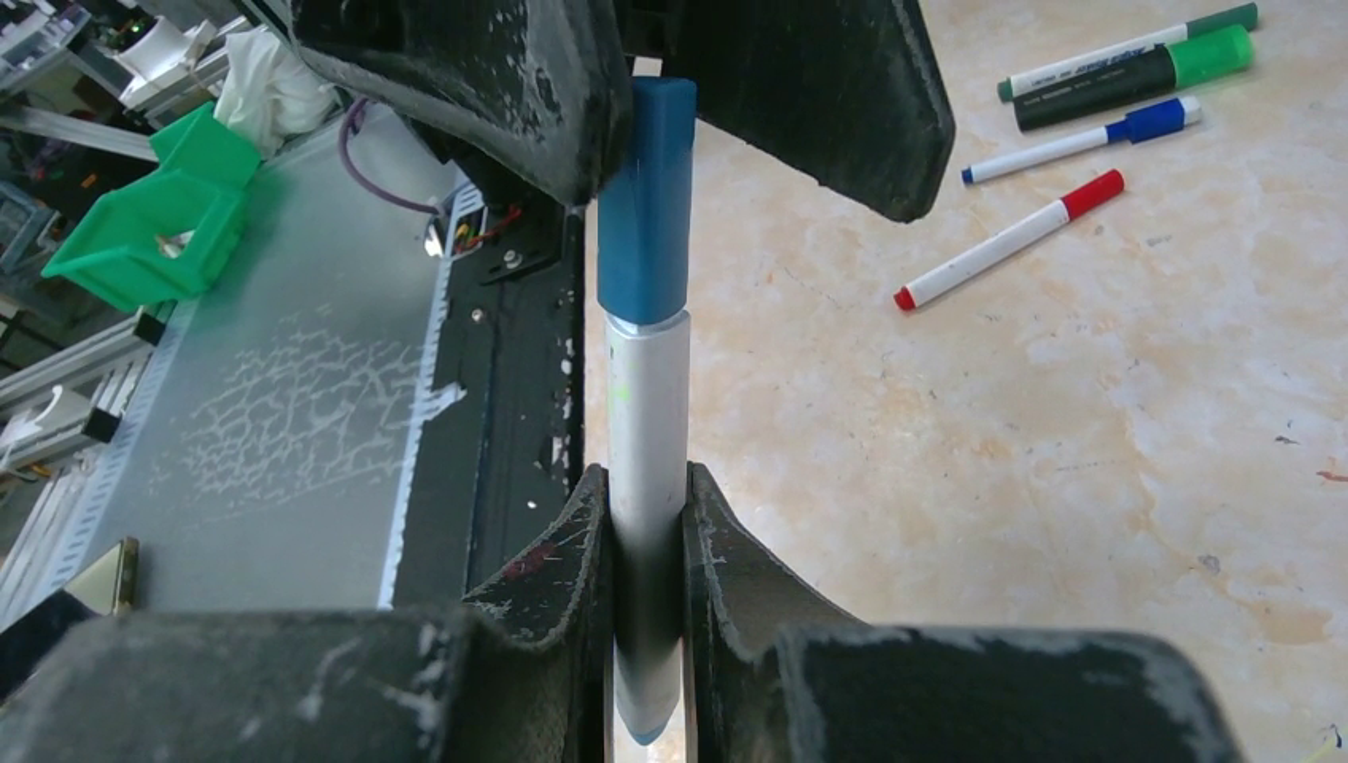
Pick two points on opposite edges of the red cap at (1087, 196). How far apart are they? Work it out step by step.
Real size ≈ 3.0 cm
Edge pixels: (1067, 208), (1123, 177)
Size in the image = √((1123 - 1067)² + (208 - 177)²) = 64 px
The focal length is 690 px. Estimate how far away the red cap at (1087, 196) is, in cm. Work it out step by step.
Distance = focal length · real size / size in the image = 690 · 3.0 / 64 = 32.3 cm
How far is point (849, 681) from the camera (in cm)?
3.3
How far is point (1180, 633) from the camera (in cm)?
24.2
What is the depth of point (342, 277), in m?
0.622
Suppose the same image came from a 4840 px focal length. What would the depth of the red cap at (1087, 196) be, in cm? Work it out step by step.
Distance = focal length · real size / size in the image = 4840 · 3.0 / 64 = 226.9 cm
